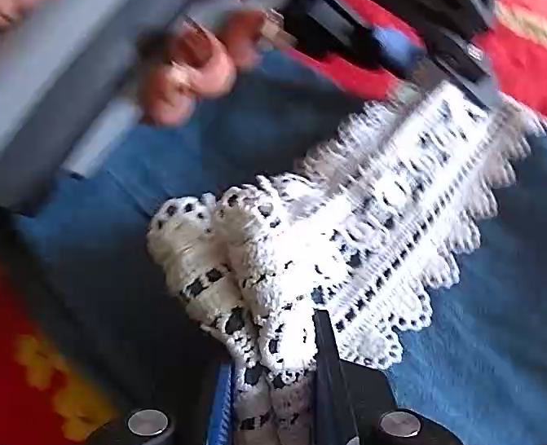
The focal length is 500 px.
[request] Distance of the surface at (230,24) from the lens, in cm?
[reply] Close to 13.8 centimeters.
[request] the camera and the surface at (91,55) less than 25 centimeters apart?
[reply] Yes
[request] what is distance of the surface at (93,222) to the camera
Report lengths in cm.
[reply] Depth: 17.4 centimeters.
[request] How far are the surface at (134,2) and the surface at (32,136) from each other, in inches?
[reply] I get 1.7 inches.
